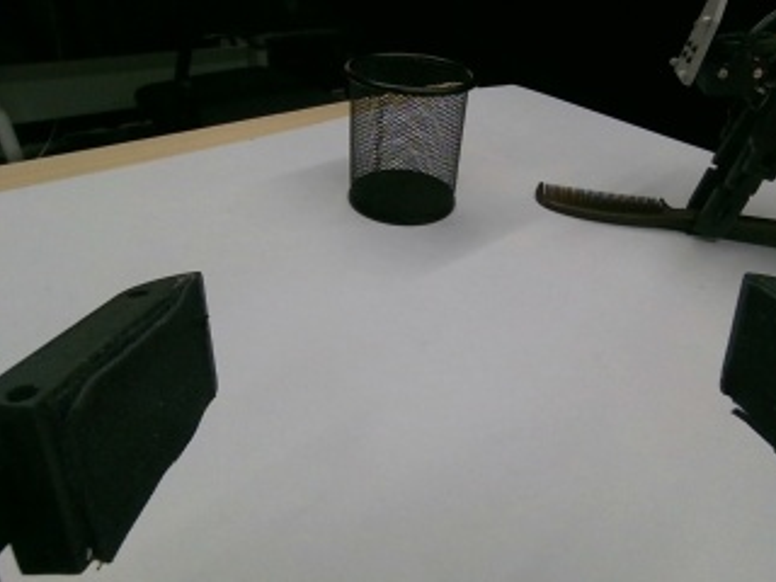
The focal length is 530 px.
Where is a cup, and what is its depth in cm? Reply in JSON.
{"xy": [411, 120], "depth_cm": 33.9}
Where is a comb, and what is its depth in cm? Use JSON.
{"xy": [602, 207], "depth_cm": 41.6}
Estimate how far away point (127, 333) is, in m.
0.068
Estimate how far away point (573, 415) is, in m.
0.255
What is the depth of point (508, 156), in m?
0.513
